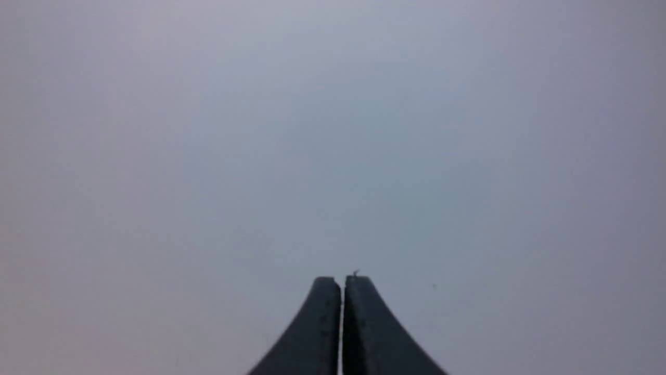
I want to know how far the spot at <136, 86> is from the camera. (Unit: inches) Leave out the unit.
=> 22.2
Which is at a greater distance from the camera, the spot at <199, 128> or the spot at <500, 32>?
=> spot at <500, 32>
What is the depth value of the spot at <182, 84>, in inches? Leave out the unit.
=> 22.7
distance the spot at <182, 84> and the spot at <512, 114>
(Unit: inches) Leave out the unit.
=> 18.3
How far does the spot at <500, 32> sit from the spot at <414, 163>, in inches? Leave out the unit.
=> 9.2
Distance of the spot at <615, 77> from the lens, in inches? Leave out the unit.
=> 29.1
